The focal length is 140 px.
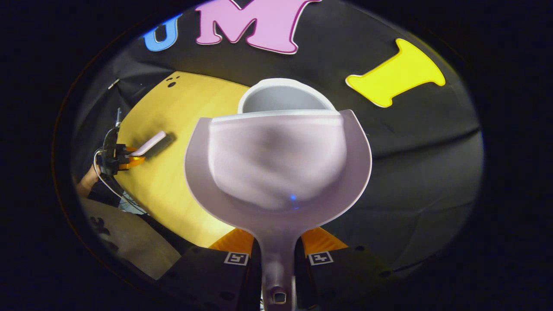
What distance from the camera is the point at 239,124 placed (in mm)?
174

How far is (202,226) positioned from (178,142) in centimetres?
35.0

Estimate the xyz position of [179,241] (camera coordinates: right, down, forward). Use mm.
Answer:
(-355, 337, 313)

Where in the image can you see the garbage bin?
[283, 95]

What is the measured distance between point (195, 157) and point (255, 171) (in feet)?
0.26

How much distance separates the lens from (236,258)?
6.2cm

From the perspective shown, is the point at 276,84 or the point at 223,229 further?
the point at 223,229

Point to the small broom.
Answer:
[149, 144]

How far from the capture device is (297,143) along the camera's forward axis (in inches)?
6.73

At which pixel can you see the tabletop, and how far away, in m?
(181, 129), 0.430 m

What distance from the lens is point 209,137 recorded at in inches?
6.86

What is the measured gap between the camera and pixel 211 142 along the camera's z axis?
0.570ft

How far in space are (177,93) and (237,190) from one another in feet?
2.07

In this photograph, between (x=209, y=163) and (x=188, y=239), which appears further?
(x=188, y=239)

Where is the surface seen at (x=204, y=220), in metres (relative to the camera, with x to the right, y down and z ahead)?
(-0.236, 0.229, 0.363)

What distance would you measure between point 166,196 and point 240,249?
46.0 centimetres

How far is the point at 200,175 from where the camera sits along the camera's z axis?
14.5 cm

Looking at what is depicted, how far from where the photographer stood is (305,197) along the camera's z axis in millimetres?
155

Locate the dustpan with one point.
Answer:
(276, 164)

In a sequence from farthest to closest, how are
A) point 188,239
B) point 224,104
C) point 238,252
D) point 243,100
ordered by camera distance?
point 224,104
point 188,239
point 243,100
point 238,252

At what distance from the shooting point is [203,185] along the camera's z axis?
137 millimetres
